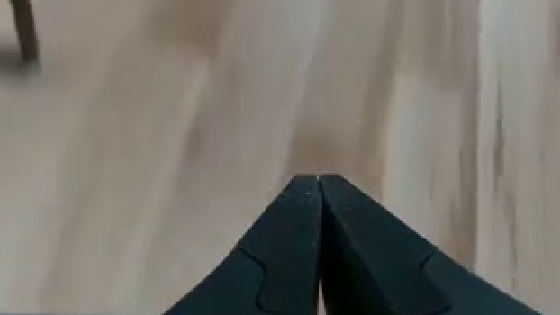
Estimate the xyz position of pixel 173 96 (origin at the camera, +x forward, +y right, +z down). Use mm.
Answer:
(261, -48, -28)

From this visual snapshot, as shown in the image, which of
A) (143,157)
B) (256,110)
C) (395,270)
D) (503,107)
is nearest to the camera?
(395,270)

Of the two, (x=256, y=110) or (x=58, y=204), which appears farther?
(x=256, y=110)

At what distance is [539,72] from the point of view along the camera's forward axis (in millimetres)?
319

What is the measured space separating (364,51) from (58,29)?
15.1 centimetres

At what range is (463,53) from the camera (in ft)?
1.031

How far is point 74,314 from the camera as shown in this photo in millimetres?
209

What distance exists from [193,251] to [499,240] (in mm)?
134

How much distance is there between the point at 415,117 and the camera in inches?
11.22

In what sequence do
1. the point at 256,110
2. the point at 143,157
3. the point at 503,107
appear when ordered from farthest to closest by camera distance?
1. the point at 503,107
2. the point at 256,110
3. the point at 143,157

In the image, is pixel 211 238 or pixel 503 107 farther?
pixel 503 107

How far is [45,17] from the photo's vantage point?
26.6 cm

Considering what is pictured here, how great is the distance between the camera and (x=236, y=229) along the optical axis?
237 millimetres

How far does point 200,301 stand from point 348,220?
3.0cm

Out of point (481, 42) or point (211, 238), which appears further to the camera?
point (481, 42)

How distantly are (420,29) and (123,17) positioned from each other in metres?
0.158

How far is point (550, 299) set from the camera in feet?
0.829

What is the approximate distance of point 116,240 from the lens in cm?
22.4

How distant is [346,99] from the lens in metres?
0.282

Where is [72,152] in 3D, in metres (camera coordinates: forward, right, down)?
(0.238, -0.085, -0.002)

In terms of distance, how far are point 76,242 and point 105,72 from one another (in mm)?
79

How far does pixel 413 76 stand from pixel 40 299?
0.199m

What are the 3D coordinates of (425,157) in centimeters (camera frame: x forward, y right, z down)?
(27.5, 6.8, 0.0)
